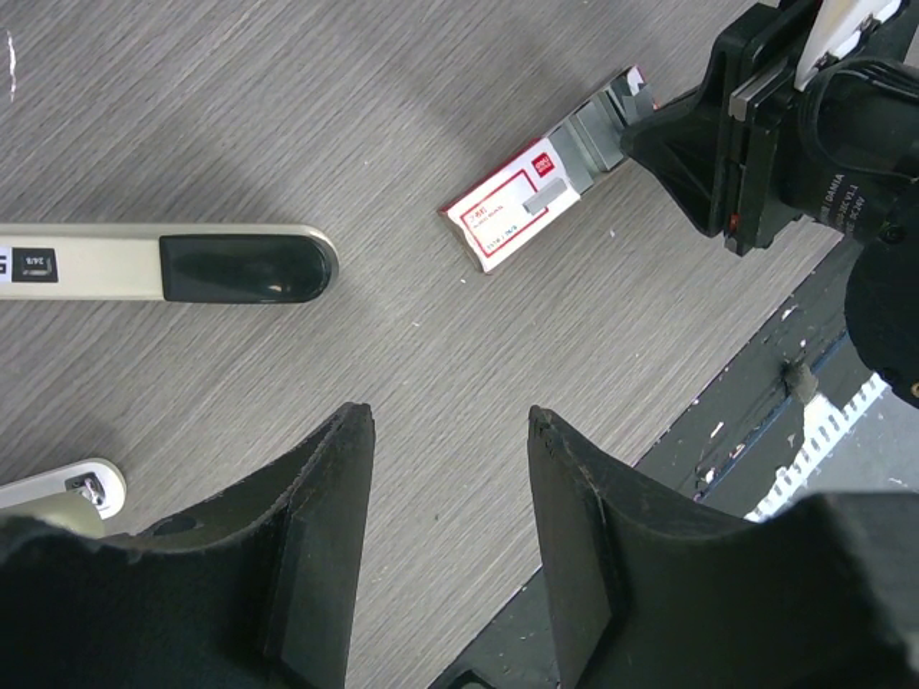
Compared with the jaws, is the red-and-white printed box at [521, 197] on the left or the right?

right

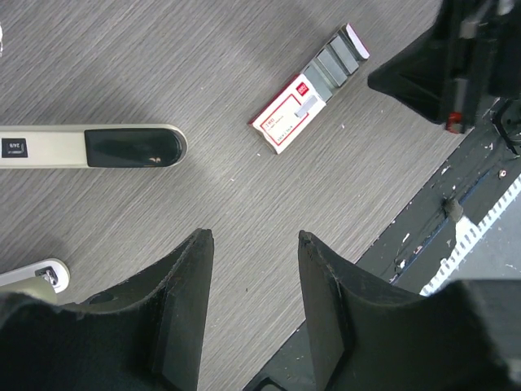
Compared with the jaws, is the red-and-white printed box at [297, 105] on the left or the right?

right

